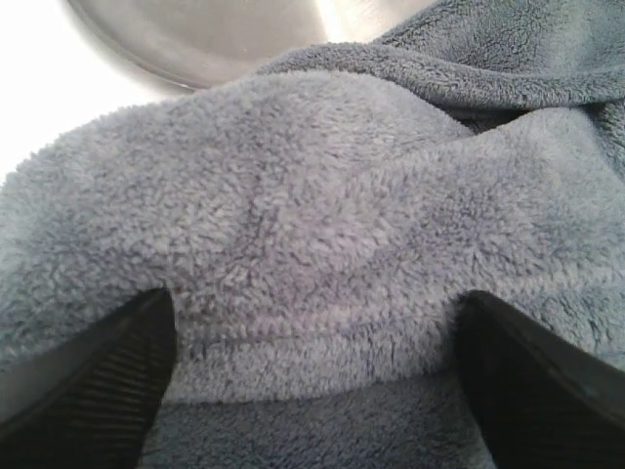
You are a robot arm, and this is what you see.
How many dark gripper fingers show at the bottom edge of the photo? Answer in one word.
Two

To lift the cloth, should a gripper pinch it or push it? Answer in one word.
Pinch

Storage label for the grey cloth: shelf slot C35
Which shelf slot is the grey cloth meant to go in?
Slot C35

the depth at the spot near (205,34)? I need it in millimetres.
261 mm.

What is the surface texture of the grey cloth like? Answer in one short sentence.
It is soft and fluffy with a fuzzy pile.

